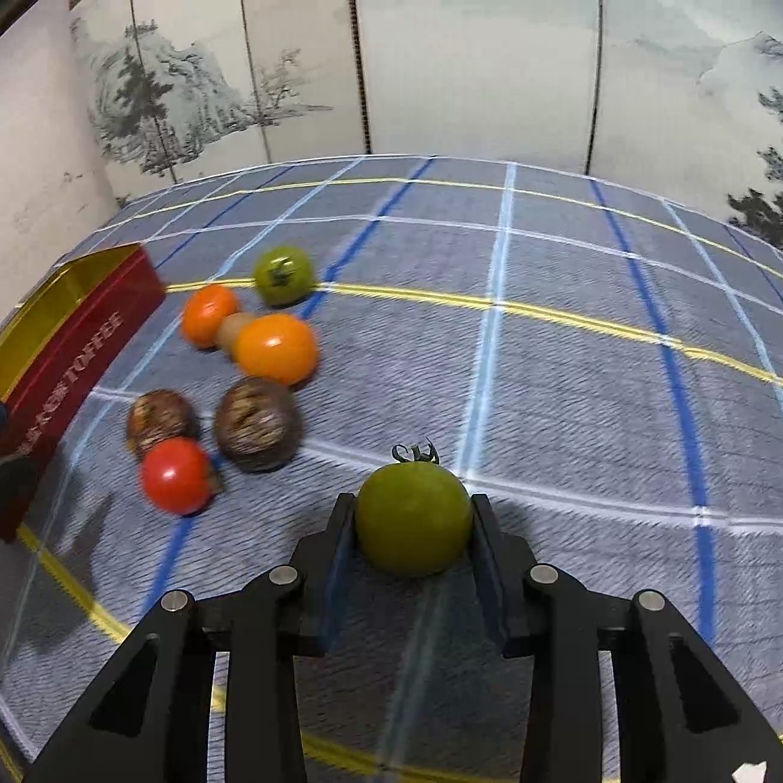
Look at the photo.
(1) i wonder if the green tomato at (412,515) is wider than 22 millimeters
A) Yes
B) No
Solution: A)
(2) Okay, the red tomato at (174,471) versus the orange at (274,346): which one's closer to the camera?
A) the red tomato
B) the orange
Solution: A)
